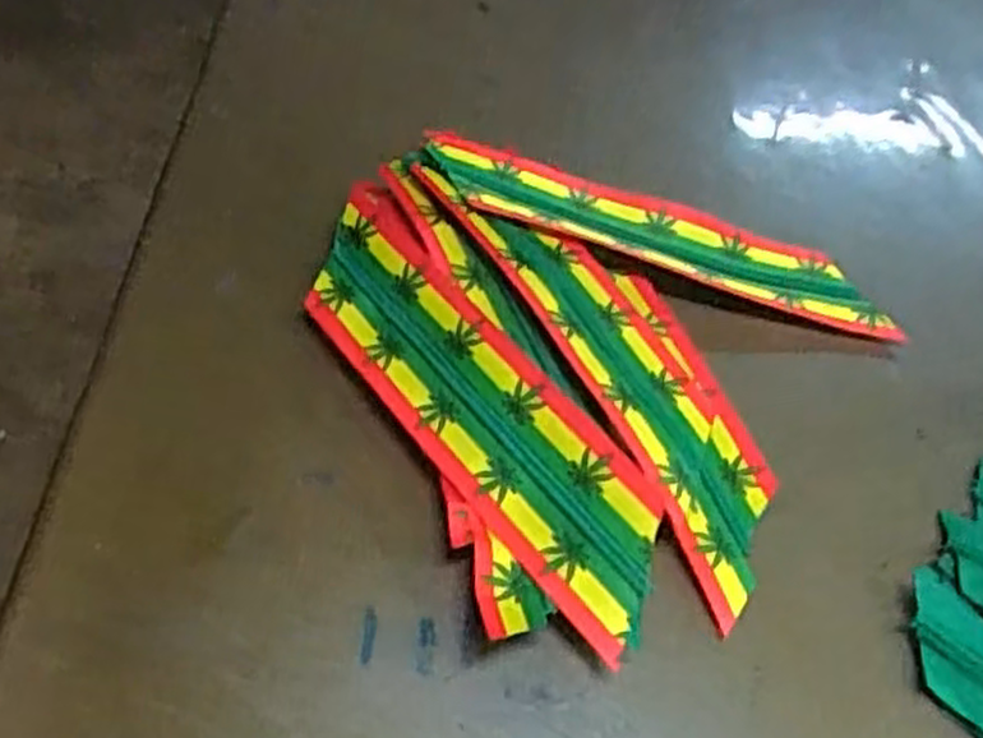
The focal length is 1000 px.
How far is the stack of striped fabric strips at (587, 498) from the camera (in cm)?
36.3
